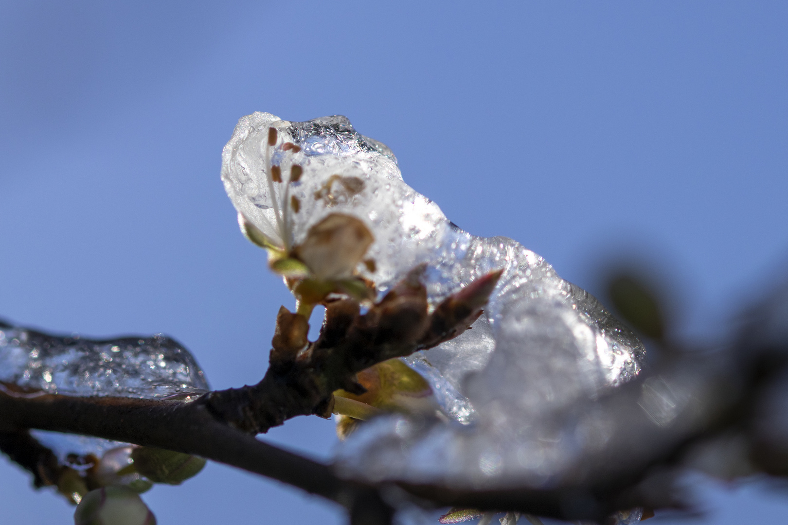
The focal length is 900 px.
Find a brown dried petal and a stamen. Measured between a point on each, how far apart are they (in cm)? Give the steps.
Brown dried petal: at (334, 246), depth ≈ 7.1 cm
Stamen: at (270, 187), depth ≈ 8.0 cm
Gap in the image plane ≈ 0.8 cm
Depth gap = 8.0 - 7.1 = 0.9 cm
Straight-line distance = √(gap in the image plane² + depth gap²) = √(0.8² + 0.9²) = 1.2 cm
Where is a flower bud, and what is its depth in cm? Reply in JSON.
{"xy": [392, 389], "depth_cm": 7.9}
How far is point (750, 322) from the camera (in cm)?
4.3
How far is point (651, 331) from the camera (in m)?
0.046
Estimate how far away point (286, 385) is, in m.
0.072
